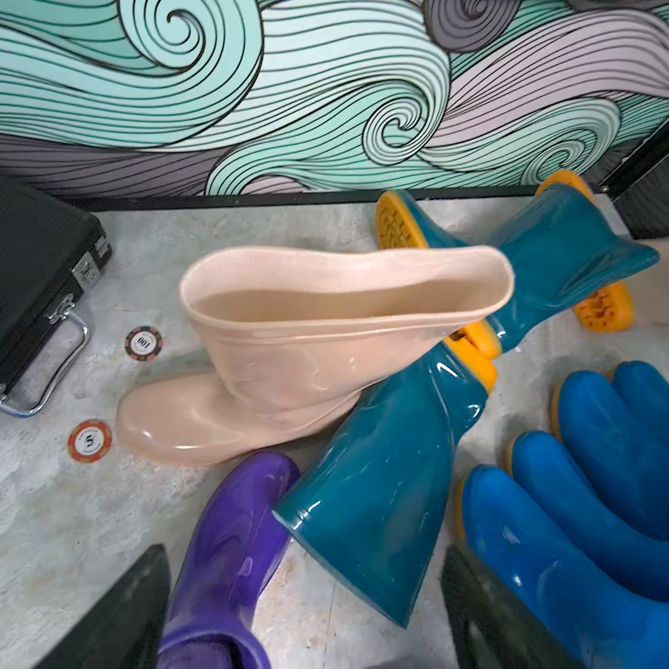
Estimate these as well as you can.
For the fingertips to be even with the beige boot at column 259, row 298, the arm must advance 121 millimetres.
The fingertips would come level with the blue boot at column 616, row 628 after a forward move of 107 millimetres.
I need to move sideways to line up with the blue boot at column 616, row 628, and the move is 247 millimetres right.
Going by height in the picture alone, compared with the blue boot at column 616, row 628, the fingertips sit higher.
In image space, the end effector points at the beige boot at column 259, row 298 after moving up.
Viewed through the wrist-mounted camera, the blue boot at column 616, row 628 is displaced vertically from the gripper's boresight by 237 millimetres down.
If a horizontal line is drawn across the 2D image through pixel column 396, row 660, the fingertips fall above it.
